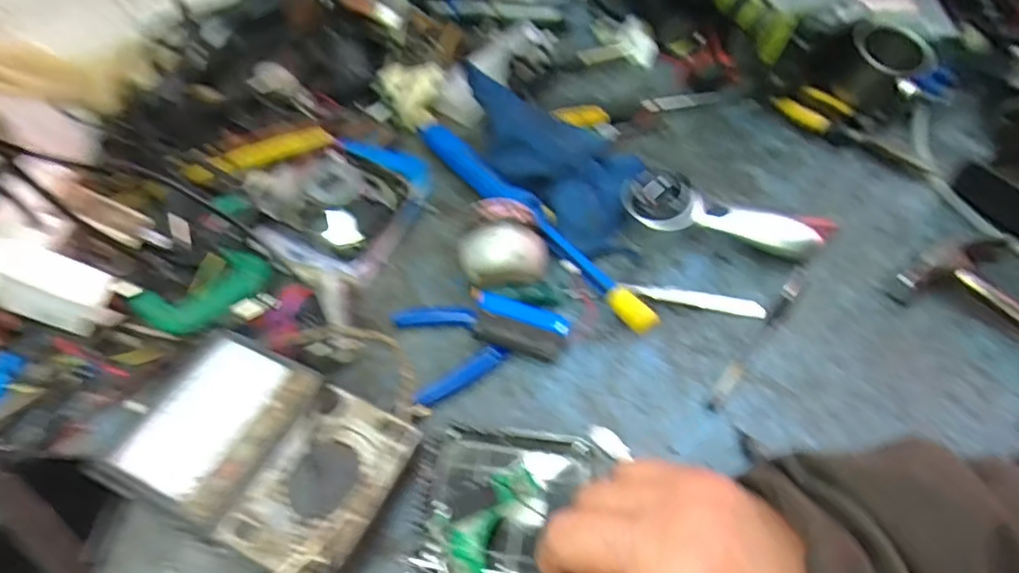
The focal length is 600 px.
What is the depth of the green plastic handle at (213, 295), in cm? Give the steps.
Edges: (145, 324), (265, 260)
Real span across the view ≈ 10.8 cm
Apparent span = √((265 - 145)² + (324 - 260)²) = 136 px
Distance from the camera = focal length · real span / apparent span = 600 · 10.8 / 136 = 47.6 cm
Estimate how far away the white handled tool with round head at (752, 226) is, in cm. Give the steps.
Edges: (622, 189), (827, 240)
Real span across the view ≈ 17.4 cm
Apparent span = √((827 - 622)² + (240 - 189)²) = 211 px
Distance from the camera = focal length · real span / apparent span = 600 · 17.4 / 211 = 49.5 cm
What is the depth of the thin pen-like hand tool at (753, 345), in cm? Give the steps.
Edges: (806, 269), (707, 409)
Real span across the view ≈ 12.8 cm
Apparent span = √((806 - 707)² + (409 - 269)²) = 171 px
Distance from the camera = focal length · real span / apparent span = 600 · 12.8 / 171 = 44.9 cm
